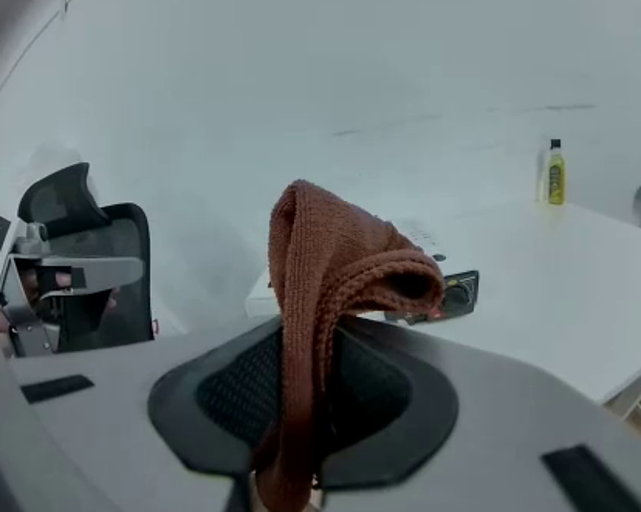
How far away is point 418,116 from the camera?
0.56m

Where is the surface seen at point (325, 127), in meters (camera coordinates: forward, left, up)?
(0.598, -0.018, 0.363)

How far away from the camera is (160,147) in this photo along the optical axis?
667mm

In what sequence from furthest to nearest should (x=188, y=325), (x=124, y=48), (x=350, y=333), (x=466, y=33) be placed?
(x=188, y=325), (x=124, y=48), (x=466, y=33), (x=350, y=333)

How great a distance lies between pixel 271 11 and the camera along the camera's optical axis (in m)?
0.45

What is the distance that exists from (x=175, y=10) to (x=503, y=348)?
1229mm

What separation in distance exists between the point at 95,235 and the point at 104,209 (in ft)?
0.24

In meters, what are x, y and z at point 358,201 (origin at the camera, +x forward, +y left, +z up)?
(0.686, -0.115, 0.160)

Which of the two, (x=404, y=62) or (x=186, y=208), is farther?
(x=186, y=208)

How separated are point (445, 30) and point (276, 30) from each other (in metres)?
0.51

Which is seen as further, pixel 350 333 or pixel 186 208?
pixel 186 208

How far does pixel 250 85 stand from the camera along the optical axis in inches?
22.01

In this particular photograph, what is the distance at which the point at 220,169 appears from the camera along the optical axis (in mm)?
682

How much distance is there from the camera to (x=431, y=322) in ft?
1.10

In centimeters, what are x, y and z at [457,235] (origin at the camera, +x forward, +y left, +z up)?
(58.1, -36.5, 4.1)

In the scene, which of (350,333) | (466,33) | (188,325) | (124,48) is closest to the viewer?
(350,333)

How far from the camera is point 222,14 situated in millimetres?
454

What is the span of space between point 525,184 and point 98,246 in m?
1.27

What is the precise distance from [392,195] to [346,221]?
625mm

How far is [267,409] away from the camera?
3.57 inches

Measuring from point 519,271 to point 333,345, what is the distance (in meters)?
0.48

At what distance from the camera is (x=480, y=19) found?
0.40 meters

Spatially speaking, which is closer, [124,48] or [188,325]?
[124,48]
